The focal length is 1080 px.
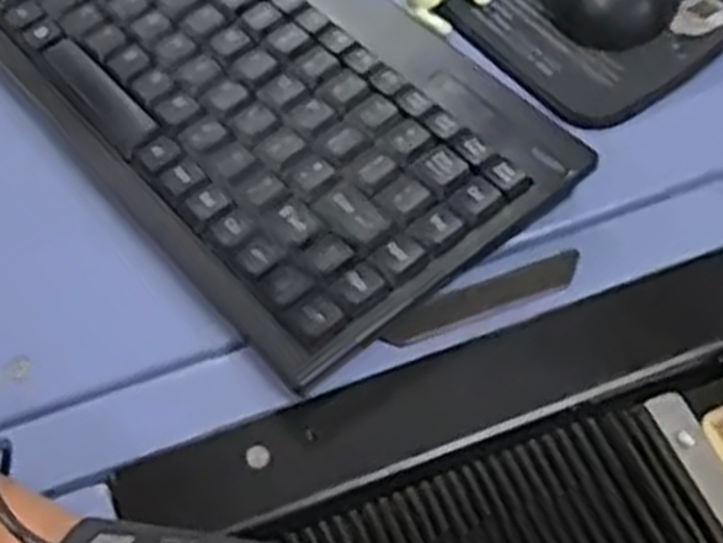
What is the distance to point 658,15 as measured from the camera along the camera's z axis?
481 millimetres

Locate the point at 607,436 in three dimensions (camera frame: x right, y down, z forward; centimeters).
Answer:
(8.3, 5.5, 37.4)

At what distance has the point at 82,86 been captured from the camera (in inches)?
17.91

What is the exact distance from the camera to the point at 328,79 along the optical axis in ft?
1.443

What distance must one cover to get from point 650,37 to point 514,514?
23.1 centimetres

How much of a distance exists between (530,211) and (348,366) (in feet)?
0.295

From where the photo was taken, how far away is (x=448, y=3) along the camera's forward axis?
1.625 feet

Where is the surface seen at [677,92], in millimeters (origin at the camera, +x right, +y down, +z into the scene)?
(133, -76, 464)

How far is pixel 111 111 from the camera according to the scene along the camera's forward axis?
44.3 cm

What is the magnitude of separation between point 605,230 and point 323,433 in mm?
138

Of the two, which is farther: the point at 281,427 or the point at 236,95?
the point at 236,95

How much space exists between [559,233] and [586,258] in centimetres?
1.4

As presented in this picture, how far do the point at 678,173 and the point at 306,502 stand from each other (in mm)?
200

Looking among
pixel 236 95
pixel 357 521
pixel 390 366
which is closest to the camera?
pixel 357 521

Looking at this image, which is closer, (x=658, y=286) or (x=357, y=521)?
(x=357, y=521)

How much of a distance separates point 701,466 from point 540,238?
10.4 centimetres

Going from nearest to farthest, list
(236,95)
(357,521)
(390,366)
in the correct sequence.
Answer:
(357,521) → (390,366) → (236,95)

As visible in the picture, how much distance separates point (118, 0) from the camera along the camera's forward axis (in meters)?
0.477

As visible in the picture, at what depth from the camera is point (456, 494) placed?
36.2 cm

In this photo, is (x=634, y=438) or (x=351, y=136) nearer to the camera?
(x=634, y=438)

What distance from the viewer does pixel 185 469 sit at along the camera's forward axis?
36.9 cm

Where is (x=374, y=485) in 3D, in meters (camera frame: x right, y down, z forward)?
(0.004, 0.072, 0.368)

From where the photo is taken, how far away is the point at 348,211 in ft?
1.330
